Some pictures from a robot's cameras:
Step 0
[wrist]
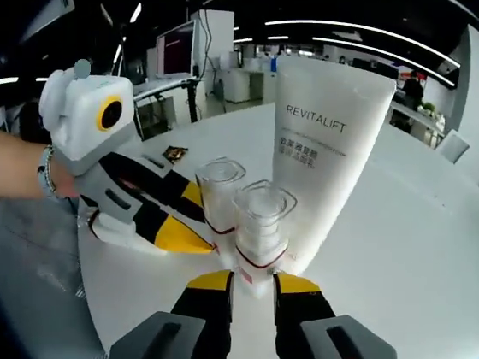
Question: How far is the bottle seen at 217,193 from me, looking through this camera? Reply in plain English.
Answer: The bottle seen at 217,193 is at a depth of 10.3 cm.

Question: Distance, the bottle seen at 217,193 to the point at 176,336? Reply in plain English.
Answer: Straight-line distance, the bottle seen at 217,193 to the point at 176,336: 7.6 cm.

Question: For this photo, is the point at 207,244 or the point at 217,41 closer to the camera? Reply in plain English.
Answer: When the point at 207,244 and the point at 217,41 are compared by distance to the camera, the closer is the point at 207,244.

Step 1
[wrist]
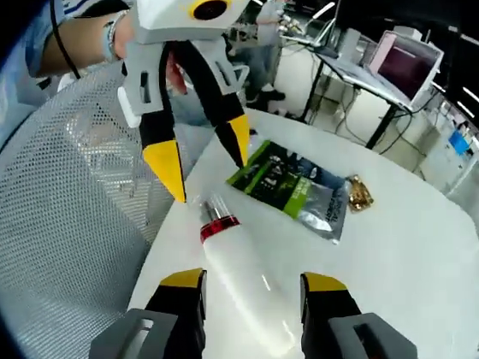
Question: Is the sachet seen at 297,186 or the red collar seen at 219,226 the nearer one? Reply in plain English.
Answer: Between the sachet seen at 297,186 and the red collar seen at 219,226, the lens is nearest to the red collar.

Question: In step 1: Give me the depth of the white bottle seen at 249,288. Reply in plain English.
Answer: Relative to the camera, the white bottle seen at 249,288 sits at a depth of 11.9 cm.

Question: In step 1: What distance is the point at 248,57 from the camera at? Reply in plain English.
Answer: The scene depth at the point at 248,57 is 126.3 cm.

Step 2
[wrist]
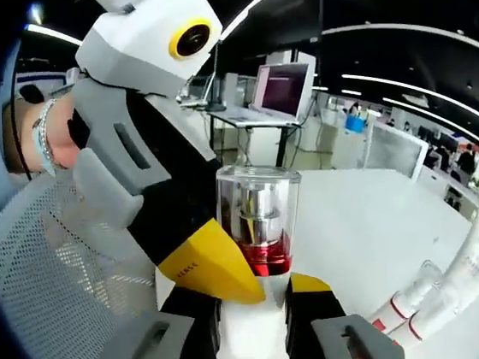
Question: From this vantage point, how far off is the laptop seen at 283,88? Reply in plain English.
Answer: The camera is separated from the laptop seen at 283,88 by 65.8 cm.

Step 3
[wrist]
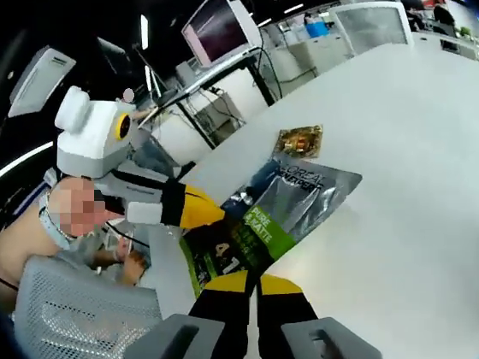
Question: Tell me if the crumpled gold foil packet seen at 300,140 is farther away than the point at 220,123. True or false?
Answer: False

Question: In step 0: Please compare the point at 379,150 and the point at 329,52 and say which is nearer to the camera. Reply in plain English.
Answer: The point at 379,150 and the point at 329,52 differ in depth, and the closer of them is the point at 379,150.

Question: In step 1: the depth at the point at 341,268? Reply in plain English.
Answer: The distance from the camera to the point at 341,268 is 16.7 cm.

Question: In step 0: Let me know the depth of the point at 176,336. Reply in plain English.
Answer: The point at 176,336 lies at roughly 4.1 cm from the camera.

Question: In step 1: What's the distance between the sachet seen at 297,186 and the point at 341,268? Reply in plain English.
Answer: In the real scene, the sachet seen at 297,186 and the point at 341,268 are separated by 12.3 cm, point to point.

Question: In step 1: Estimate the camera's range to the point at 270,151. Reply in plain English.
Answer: Seen from the camera, the point at 270,151 lies at a depth of 27.6 cm.

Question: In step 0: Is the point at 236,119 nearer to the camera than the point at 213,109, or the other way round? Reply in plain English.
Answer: Between the point at 236,119 and the point at 213,109, the nearer to the camera turns out to be the point at 236,119.

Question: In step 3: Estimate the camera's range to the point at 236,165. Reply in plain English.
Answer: From the lens, the point at 236,165 is about 25.1 cm away.

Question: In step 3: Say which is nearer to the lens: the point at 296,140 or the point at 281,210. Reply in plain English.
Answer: Looking at the point at 296,140 and the point at 281,210, the camera sits closer to the point at 281,210.

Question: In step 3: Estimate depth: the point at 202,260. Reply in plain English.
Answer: The point at 202,260 appears at a camera distance of 15.0 cm.

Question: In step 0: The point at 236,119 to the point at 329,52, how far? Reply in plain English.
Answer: Going straight from the point at 236,119 to the point at 329,52 covers 510.8 cm.

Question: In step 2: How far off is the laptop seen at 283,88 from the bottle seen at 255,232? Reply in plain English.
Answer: A string stretched from the bottle seen at 255,232 to the laptop seen at 283,88 would measure 72.4 cm.

